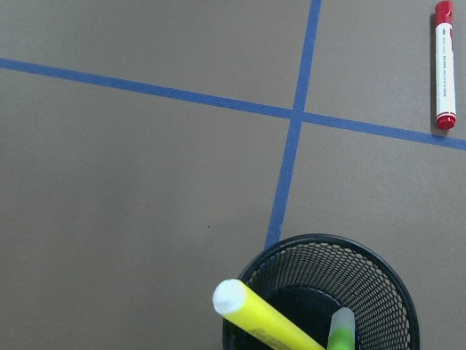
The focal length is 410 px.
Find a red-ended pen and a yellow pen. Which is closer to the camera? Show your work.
Red-ended pen: at (445, 118), depth ≈ 34.5 cm
Yellow pen: at (238, 304), depth ≈ 17.0 cm
Depths: 17.0 < 34.5
Closer: yellow pen
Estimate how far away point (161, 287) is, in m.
0.287
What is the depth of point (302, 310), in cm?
28.0
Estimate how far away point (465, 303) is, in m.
0.294
